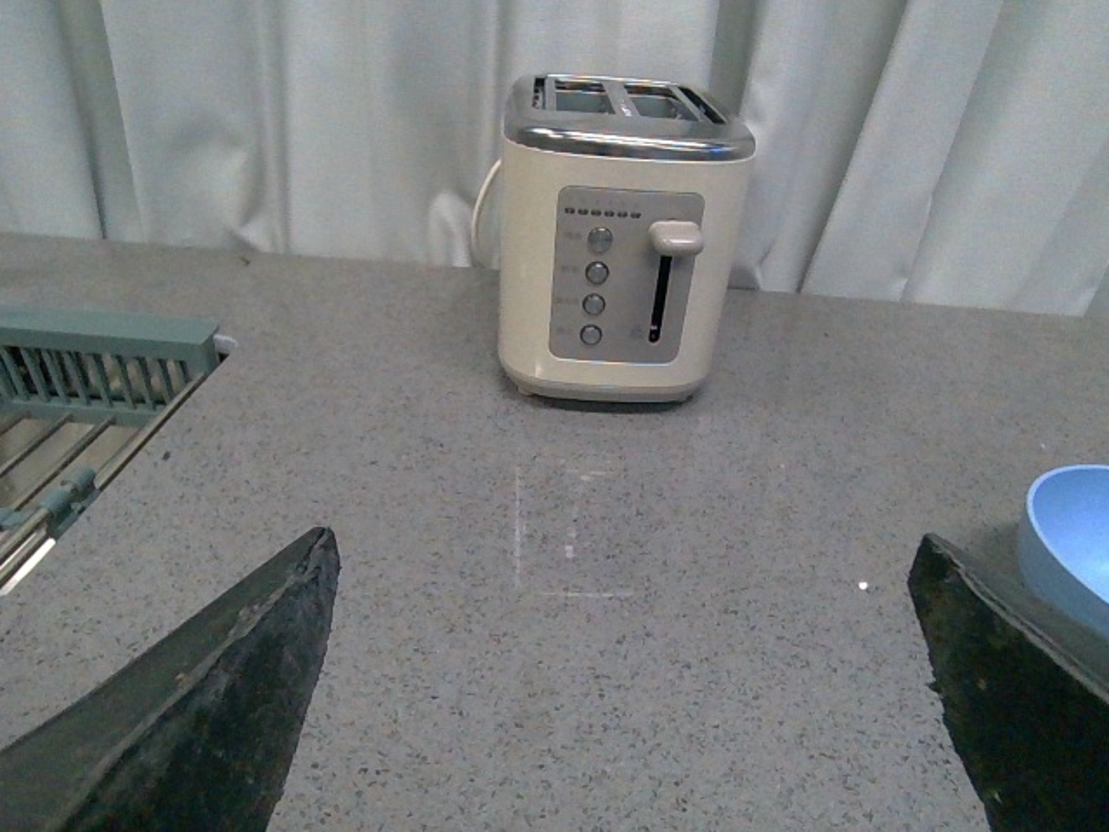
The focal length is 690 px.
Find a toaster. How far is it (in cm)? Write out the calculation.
Location: (626, 172)
Opposite edges: (502, 233), (735, 246)
Size in the image = √((735 - 502)² + (246 - 233)²) = 233 px
True size ≈ 14.5 cm
Distance = focal length × true size / size in the image = 690 × 14.5 / 233 = 42.9 cm
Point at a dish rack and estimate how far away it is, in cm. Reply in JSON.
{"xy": [90, 380], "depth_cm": 59.3}
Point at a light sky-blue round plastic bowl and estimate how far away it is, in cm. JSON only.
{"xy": [1064, 524], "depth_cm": 37.3}
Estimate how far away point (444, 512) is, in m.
0.391
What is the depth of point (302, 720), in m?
0.090
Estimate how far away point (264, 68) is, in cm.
61.5
